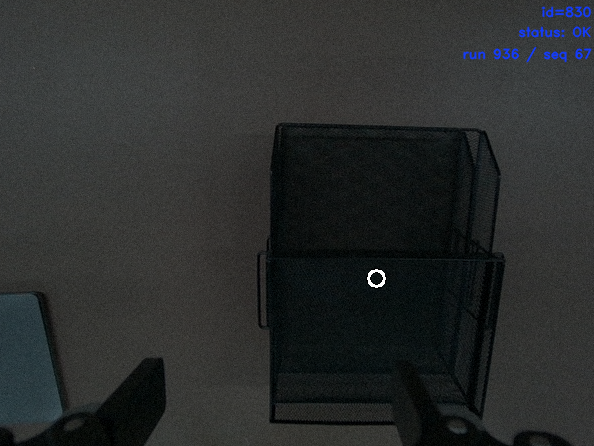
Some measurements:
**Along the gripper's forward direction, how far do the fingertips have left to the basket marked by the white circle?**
approximately 389 mm

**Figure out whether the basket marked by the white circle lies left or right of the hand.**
right

